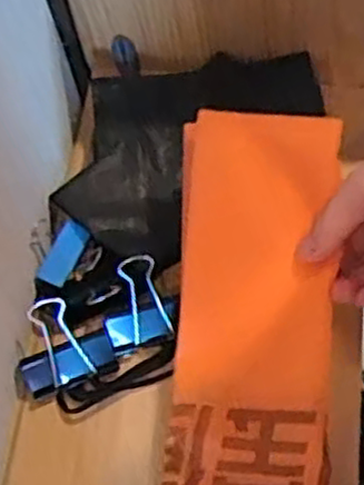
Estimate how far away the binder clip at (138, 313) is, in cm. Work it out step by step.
Endpoints: (133, 255), (132, 352)
True span: about 5.7 cm
Apparent span = sqrt((133 - 132)^2 + (352 - 255)^2) = 97 px
Focal length: about 770 px
Depth = focal length * true span / apparent span = 770 * 5.7 / 97 = 45.2 cm
